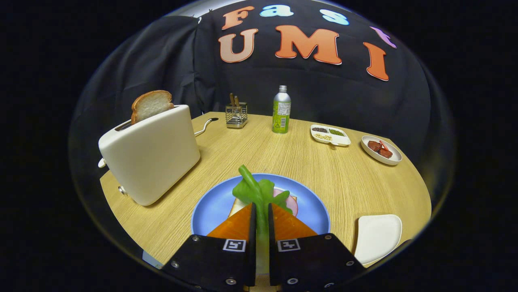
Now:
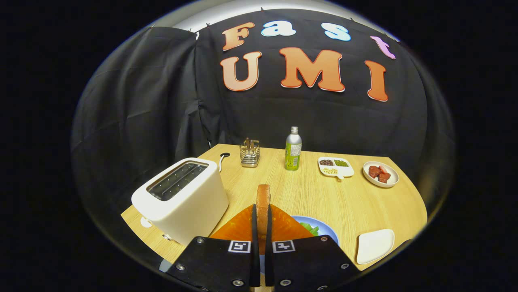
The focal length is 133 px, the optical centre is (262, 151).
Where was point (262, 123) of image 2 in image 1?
[255, 92]
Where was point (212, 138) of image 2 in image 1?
[205, 108]
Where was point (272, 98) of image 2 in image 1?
[267, 68]
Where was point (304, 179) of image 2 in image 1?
[292, 141]
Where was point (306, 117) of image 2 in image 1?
[300, 86]
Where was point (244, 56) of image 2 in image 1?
[241, 33]
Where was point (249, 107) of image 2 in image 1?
[243, 77]
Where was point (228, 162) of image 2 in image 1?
[214, 125]
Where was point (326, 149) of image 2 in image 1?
[321, 120]
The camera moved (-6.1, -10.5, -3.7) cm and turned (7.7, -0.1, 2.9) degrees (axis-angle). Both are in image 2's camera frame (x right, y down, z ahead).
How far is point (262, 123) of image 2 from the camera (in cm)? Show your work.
In image 1: (255, 92)
Lens distortion: too large to triangulate
Depth ≈ 86.9 cm
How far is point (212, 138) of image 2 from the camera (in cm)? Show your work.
In image 1: (205, 108)
Lens distortion: too large to triangulate
Depth ≈ 106.8 cm
